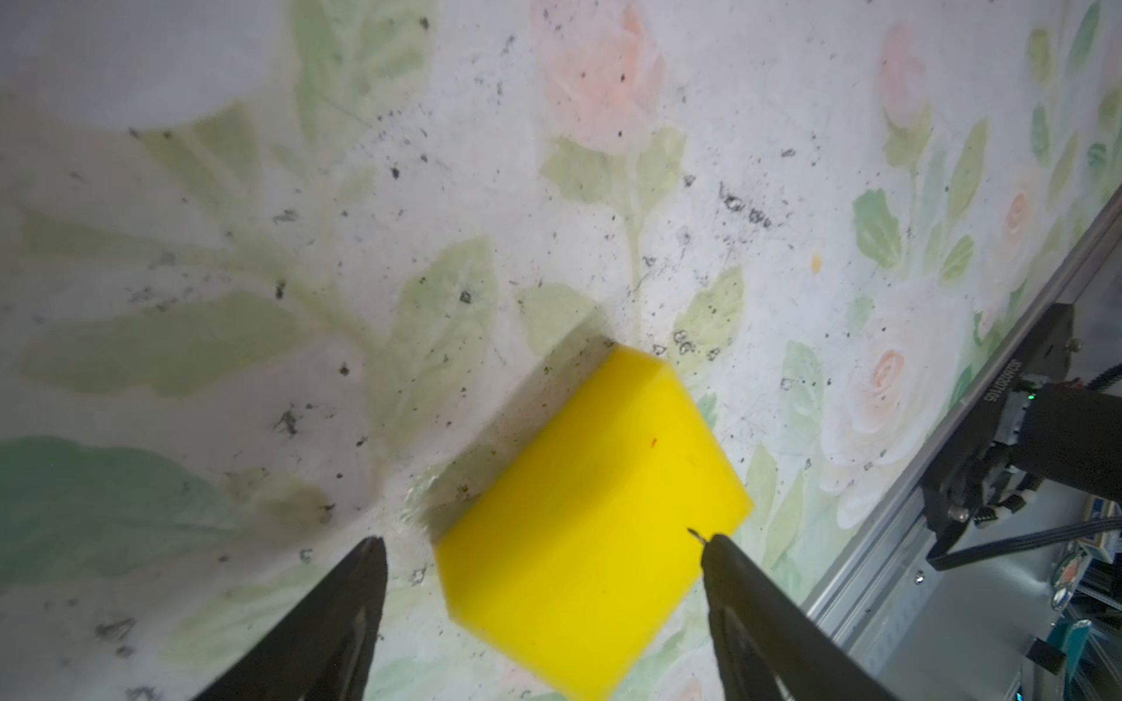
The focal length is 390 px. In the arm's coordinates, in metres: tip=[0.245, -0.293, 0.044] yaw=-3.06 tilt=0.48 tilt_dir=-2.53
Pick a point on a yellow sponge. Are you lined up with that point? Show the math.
Yellow sponge: at (570, 561)
Where the gripper would land: (532, 531)
Gap right in the image ≈ 0.011 m
Gap up in the image ≈ -0.011 m
Image right, in the arm's axes = (cos(yaw), sin(yaw)) = (cos(-3.06), sin(-3.06)) = (-0.997, -0.082)
Image up, in the arm's axes = (-sin(yaw), cos(yaw)) = (0.082, -0.997)
Move = gap right * image right + gap up * image up = 0.011 * (-0.997, -0.082) + (-0.011) * (0.082, -0.997) = (-0.012, 0.010) m
Goal = tip + move = (0.245, -0.293) + (-0.012, 0.010) = (0.233, -0.283) m
Distance to move = sqrt((-0.012)^2 + 0.010^2) = 0.016 m
Lined up (within 0.02 m)? 0.016 < 0.02, so yes
